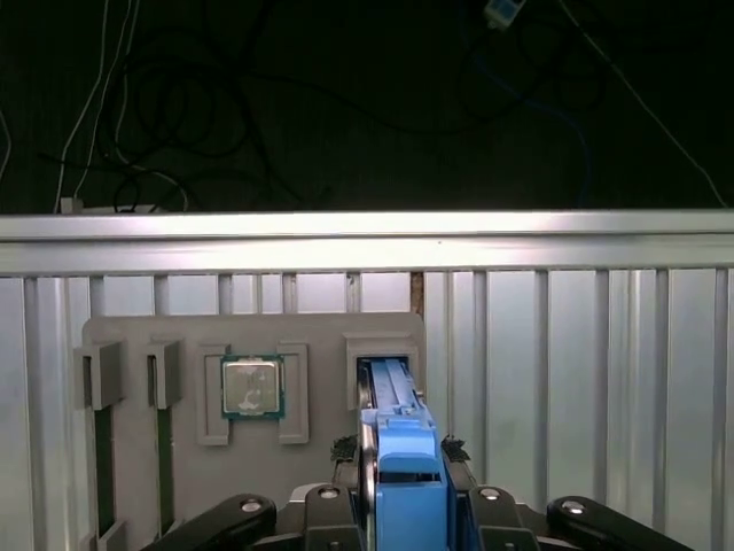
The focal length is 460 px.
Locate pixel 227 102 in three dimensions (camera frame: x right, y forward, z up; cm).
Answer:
(-33.7, 109.3, 43.1)

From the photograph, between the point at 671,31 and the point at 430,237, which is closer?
the point at 430,237

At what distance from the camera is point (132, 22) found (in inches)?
42.69

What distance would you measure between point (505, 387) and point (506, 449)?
4.1 cm

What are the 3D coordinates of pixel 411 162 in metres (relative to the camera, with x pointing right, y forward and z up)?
(0.109, 1.108, 0.289)

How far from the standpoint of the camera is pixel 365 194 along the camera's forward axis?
1.109 m

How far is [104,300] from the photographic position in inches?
11.07

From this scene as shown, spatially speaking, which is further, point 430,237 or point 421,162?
point 421,162

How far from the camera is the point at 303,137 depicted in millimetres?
1099

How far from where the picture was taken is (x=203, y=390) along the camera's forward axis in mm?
270

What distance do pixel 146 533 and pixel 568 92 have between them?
47.90 inches

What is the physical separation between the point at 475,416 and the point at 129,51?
121.2 centimetres

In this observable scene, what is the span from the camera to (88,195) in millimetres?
1105

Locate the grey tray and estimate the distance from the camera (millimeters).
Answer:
[321,334], 279 millimeters

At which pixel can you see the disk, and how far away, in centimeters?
[388, 383], 19.9 centimeters

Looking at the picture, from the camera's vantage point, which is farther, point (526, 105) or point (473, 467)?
point (526, 105)

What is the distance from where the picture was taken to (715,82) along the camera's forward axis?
112.0 cm

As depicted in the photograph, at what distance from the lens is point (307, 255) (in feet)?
0.938

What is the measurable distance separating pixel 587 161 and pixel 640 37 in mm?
329
